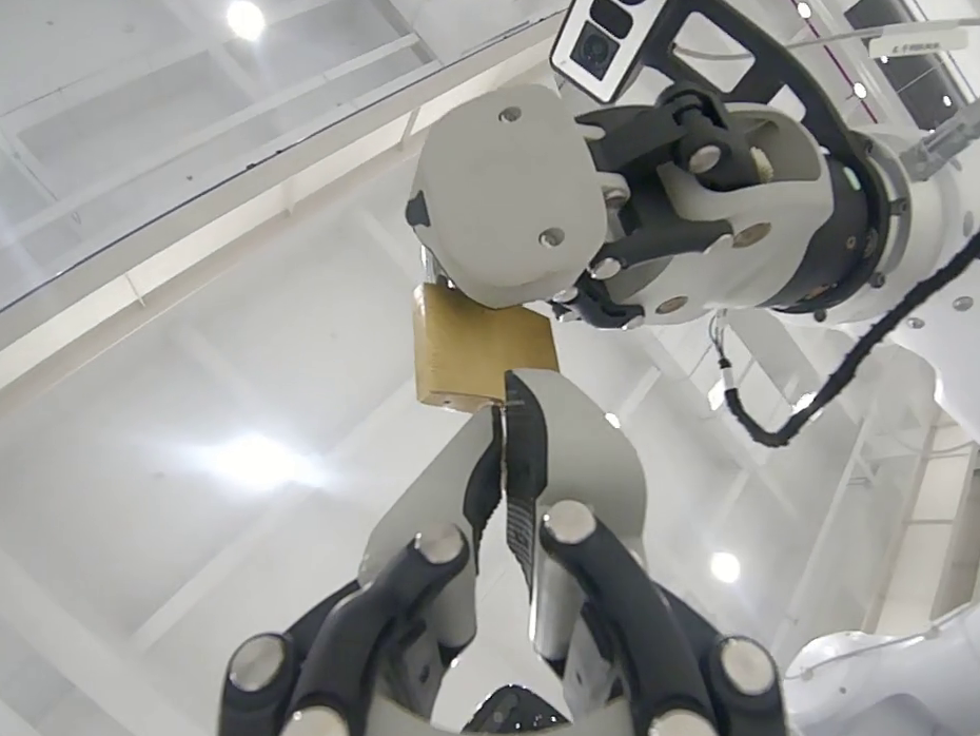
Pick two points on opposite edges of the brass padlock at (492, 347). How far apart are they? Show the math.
True size ≈ 3.6 cm
Edges: (414, 347), (554, 347)
Size in pixels = 554 − 414 = 140 px
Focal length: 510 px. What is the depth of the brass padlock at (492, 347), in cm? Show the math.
Depth = focal length × true size ÷ size in pixels = 510 × 3.6 ÷ 140 = 13.1 cm
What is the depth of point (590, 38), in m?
0.188
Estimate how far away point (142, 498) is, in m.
2.625
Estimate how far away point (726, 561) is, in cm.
386.4
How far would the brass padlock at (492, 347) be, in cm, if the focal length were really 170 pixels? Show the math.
Depth = focal length × true size ÷ size in pixels = 170 × 3.6 ÷ 140 = 4.4 cm
